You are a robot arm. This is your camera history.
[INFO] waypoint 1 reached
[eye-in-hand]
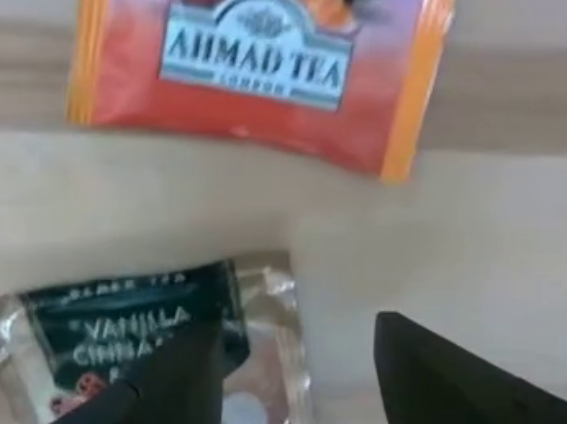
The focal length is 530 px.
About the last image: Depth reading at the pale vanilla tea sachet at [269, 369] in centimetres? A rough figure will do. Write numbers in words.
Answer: twelve centimetres
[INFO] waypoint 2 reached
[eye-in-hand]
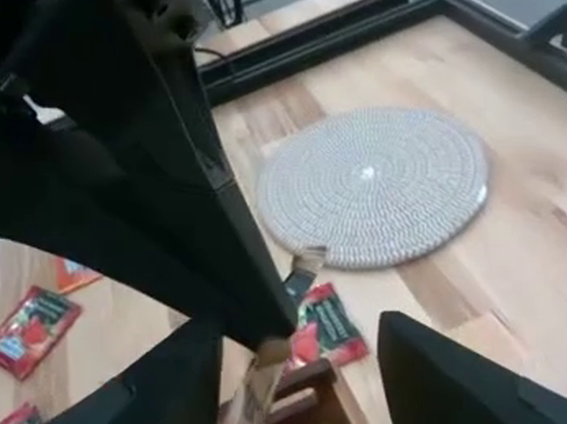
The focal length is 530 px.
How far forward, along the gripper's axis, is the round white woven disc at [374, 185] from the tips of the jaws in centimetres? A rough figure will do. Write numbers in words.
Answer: thirty-four centimetres
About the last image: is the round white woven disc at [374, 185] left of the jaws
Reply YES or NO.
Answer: NO
